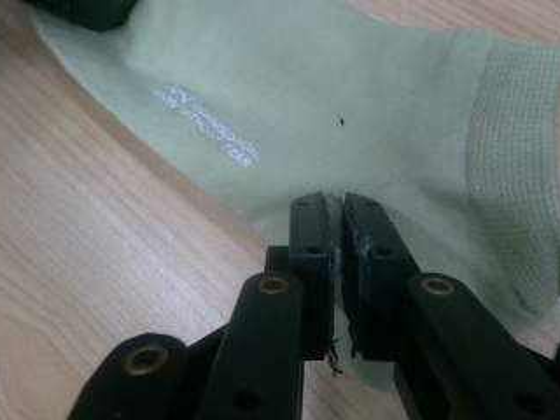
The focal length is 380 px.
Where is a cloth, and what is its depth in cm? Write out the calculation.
Location: (294, 100)
Endpoints: (82, 85), (558, 192)
Apparent span = √((558 − 82)² + (192 − 85)²) = 488 px
Actual span ≈ 13.5 cm
Distance = focal length × actual span / apparent span = 380 × 13.5 / 488 = 10.5 cm
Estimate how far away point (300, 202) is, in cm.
9.6
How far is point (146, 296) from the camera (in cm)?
12.2
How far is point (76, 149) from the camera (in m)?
0.14
